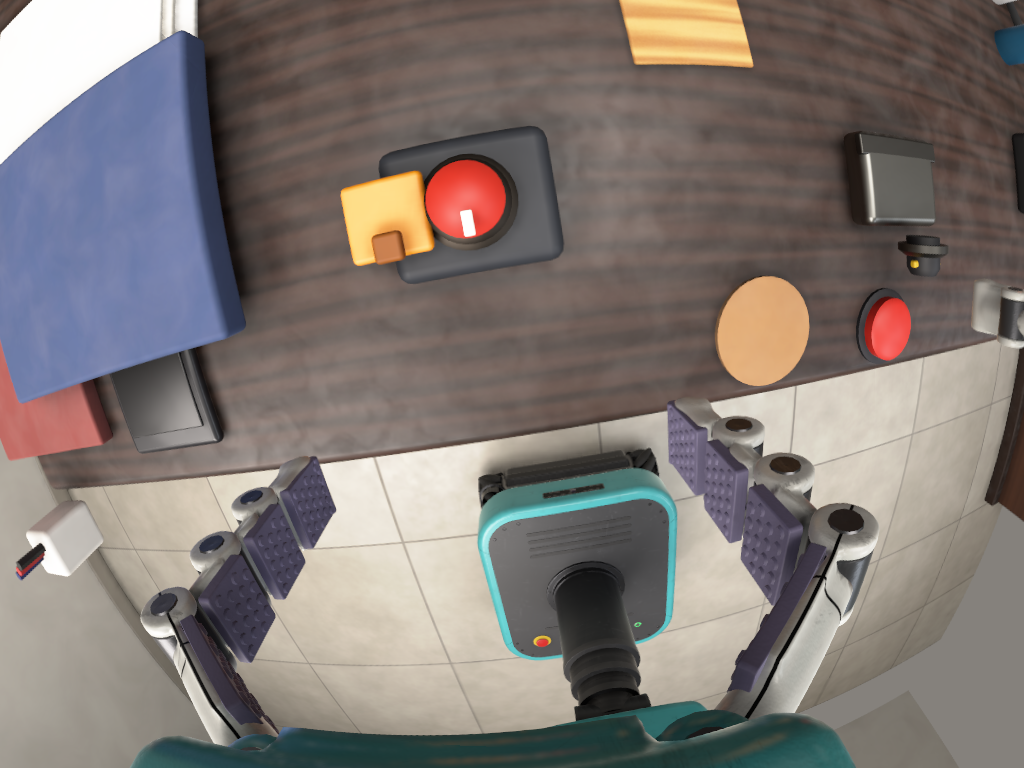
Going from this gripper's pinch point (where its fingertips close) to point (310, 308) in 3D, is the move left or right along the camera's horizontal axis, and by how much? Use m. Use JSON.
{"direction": "left", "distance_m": 0.145}

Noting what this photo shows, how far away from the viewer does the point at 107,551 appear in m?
1.343

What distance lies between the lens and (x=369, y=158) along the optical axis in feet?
0.944

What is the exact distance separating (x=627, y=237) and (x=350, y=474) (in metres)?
1.104

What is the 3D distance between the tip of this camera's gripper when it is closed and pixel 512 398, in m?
0.200

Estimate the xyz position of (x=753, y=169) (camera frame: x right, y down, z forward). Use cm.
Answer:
(18.4, -16.3, 29.2)

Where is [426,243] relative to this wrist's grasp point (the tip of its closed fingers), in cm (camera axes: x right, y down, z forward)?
(-4.4, -10.8, 11.3)

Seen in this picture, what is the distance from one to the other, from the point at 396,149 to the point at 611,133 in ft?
0.494

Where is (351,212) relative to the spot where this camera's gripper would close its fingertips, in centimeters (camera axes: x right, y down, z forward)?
(-9.0, -12.8, 10.5)

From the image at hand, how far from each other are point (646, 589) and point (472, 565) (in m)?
0.527

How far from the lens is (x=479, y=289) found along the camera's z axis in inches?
12.61

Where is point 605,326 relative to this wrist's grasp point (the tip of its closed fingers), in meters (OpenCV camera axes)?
(0.075, -0.067, 0.183)

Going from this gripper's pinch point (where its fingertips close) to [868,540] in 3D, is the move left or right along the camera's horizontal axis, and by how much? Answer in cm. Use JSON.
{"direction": "right", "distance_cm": 7.1}

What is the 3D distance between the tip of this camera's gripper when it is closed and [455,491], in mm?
1126

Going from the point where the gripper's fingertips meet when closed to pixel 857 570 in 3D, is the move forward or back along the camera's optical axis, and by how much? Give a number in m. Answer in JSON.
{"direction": "back", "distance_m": 0.083}

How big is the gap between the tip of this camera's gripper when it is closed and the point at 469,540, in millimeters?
1223

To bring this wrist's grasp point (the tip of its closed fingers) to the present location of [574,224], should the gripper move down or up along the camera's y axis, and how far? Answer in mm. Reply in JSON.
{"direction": "up", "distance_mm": 136}

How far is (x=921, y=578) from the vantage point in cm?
150.1

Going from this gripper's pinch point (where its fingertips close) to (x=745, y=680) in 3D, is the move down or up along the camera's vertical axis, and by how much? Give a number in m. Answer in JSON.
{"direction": "down", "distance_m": 0.017}

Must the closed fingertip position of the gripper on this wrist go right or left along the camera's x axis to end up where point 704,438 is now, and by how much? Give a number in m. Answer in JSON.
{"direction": "right", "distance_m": 0.060}
